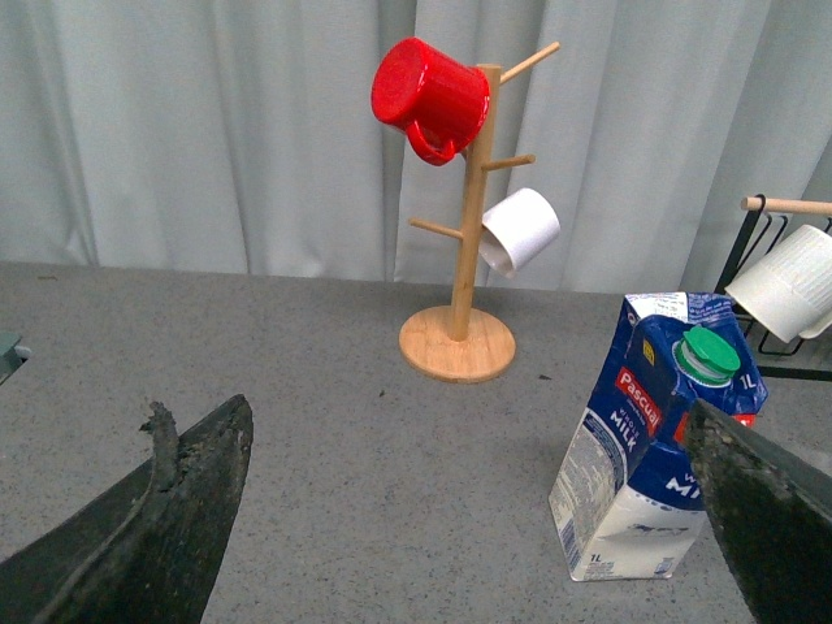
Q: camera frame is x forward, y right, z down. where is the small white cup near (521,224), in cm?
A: (49.8, 10.3, -9.2)
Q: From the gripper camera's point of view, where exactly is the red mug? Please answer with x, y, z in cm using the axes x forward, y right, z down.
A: (37.9, 1.3, -16.3)
